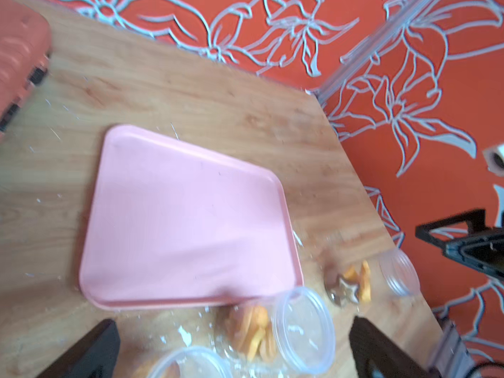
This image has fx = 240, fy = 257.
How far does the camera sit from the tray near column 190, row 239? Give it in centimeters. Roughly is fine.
Around 32 centimeters
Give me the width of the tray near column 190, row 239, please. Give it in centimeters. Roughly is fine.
Around 22 centimeters
